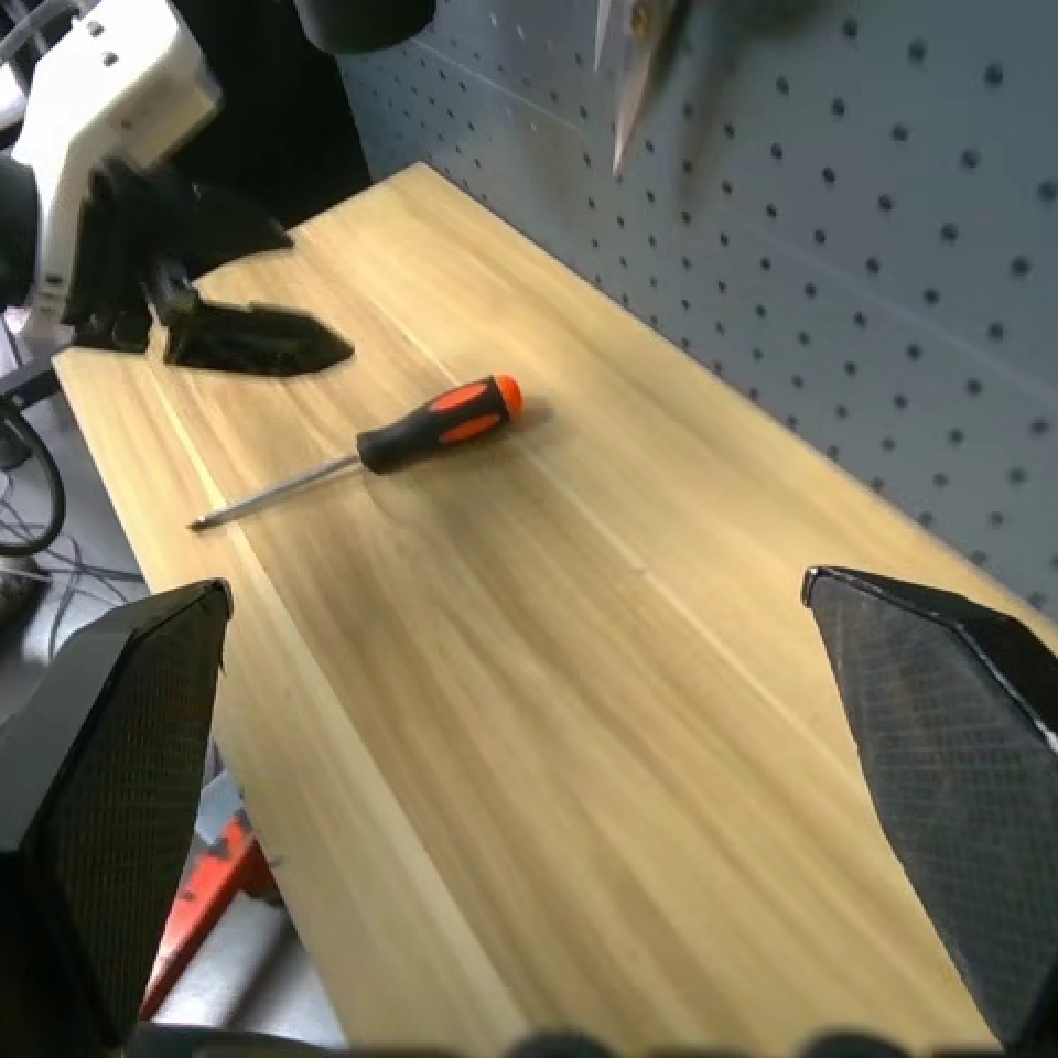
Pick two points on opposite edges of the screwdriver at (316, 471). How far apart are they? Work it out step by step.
Real size ≈ 17.3 cm
Endpoints: (194, 520), (518, 392)
Size in pixels = √((518 − 194)² + (520 − 392)²) = 348 px
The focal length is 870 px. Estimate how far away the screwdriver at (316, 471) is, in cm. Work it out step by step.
Depth = focal length × real size / size in pixels = 870 × 17.3 / 348 = 43.2 cm
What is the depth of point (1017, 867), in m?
0.068
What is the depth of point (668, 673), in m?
0.333
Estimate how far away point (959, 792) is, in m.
0.076
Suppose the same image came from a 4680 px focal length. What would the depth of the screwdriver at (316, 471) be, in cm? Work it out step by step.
Depth = focal length × real size / size in pixels = 4680 × 17.3 / 348 = 232.7 cm
